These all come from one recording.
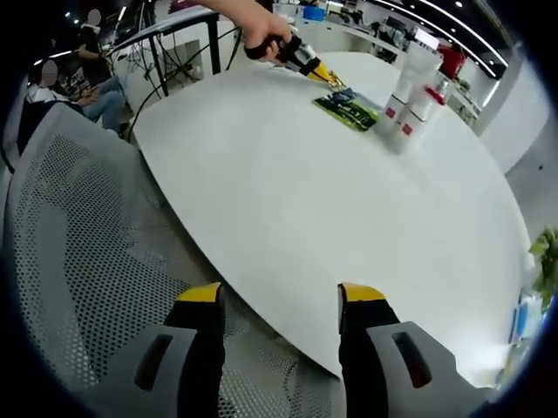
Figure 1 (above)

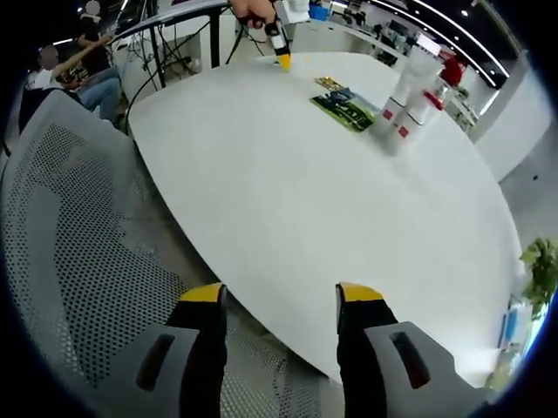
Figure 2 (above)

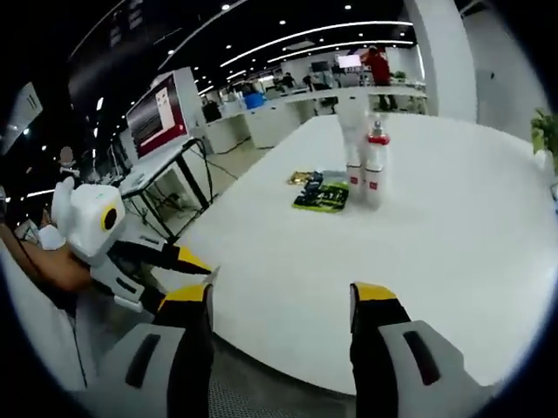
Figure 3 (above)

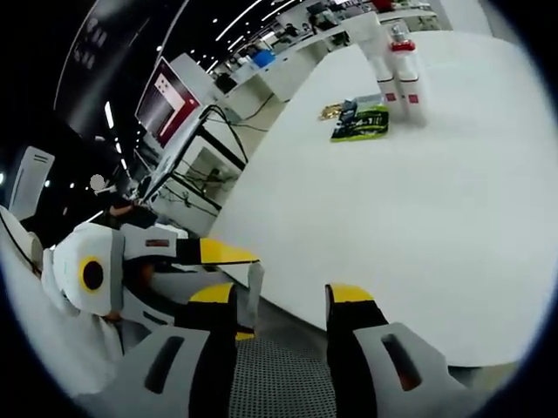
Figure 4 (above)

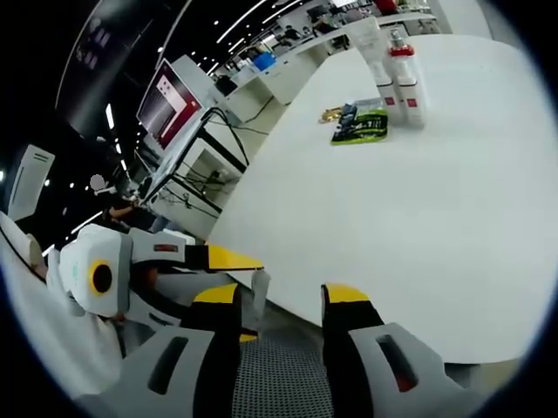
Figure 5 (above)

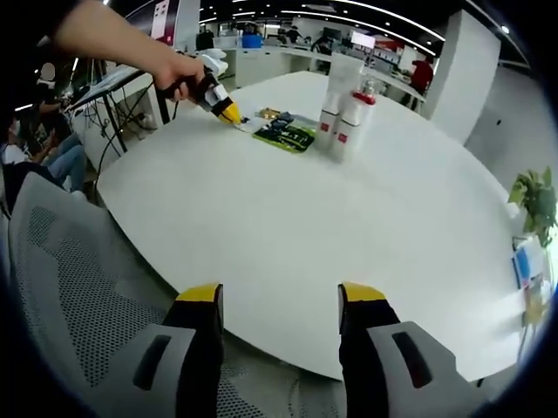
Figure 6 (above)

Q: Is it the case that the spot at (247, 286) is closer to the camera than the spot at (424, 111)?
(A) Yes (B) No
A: A
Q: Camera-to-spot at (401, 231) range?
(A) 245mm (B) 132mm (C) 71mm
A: A
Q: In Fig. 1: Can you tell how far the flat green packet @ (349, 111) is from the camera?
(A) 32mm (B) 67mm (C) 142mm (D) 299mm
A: D
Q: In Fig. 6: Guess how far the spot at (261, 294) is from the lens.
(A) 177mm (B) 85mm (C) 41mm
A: A
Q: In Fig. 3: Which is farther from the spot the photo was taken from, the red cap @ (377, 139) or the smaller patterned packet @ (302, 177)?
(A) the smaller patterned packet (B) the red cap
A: A
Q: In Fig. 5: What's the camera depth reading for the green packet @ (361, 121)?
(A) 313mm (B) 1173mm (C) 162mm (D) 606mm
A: A
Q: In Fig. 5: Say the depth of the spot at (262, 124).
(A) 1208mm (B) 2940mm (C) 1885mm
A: B
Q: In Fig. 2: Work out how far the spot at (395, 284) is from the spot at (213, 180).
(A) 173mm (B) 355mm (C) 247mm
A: C
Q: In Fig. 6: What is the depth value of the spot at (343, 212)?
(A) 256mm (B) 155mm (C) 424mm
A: A
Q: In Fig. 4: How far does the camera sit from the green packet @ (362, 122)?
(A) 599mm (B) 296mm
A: B
